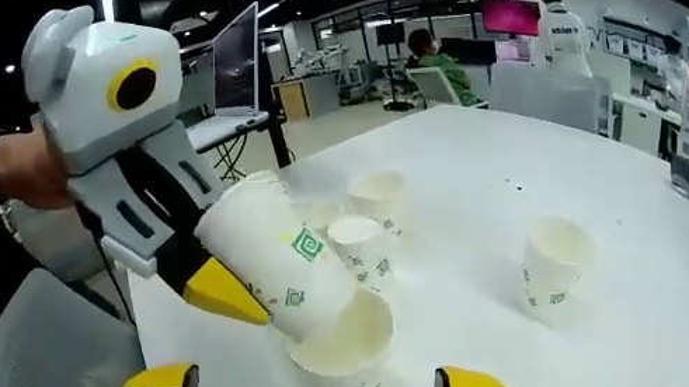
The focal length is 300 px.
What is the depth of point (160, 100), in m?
0.13
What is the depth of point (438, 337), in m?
0.24
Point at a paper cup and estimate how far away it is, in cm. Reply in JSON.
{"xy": [251, 230], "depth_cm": 14.2}
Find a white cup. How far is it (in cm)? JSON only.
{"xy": [358, 237], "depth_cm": 27.0}
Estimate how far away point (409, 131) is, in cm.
80.3
